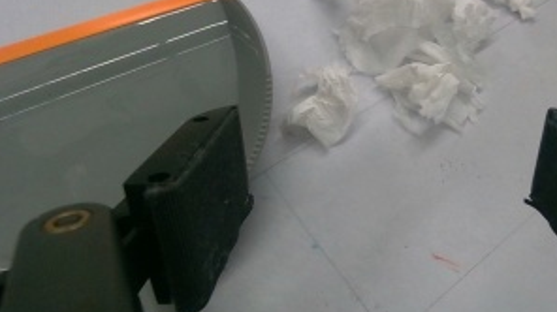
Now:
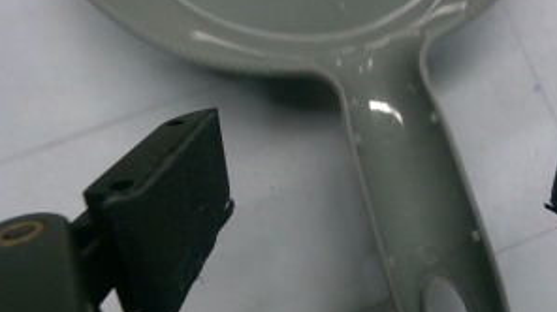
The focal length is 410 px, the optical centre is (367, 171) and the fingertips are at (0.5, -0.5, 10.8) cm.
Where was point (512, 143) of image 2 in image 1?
[303, 302]
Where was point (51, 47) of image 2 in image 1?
out of view
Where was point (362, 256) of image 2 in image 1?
out of view
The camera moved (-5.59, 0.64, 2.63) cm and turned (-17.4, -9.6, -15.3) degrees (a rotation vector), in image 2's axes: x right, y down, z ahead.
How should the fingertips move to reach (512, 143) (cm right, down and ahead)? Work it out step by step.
In image 1: (303, 302)
Lens distortion: small
Corrected for the turn = (303, 302) rotated by (17.4, 9.6, 15.3) degrees = (359, 162)
Shift in x = 359 − 512 = -153 px
Pixels from centre = 359 − 367 = -8 px
Depth = (focal length × move right − pixels from centre × move ahead) / shift = (410 × (-5.59) − (-8) × 2.63) / (-153) = (-2291.9 − (-21.04)) / (-153) = -2270.86 / (-153) = 14.8 cm
Right of the camera = (x − centre x) × depth / focal length = (512 − 367) × 14.8 / 410 = 5.2 cm
Down from the camera = (y − centre y) × depth / focal length = (143 − 171) × 14.8 / 410 = -1.0 cm
Offset = (right, down, depth) − fingertips = (5.2, -1.0, 14.8) − (0.5, -0.5, 10.8) = (4.7, -0.5, 4.0) cm
Between the fingers? no
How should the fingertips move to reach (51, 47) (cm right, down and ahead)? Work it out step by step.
In image 1: out of view, so can't triangulate
Depth ≈ 14.5 cm
Right of the camera = (x − centre x) × depth / focal length = (51 − 367) × 14.5 / 410 = -11.2 cm
Down from the camera = (y − centre y) × depth / focal length = (47 − 171) × 14.5 / 410 = -4.4 cm
Offset = (right, down, depth) − fingertips = (-11.2, -4.4, 14.5) − (0.5, -0.5, 10.8) = (-11.7, -3.9, 3.7) cm
Between the fingers? no
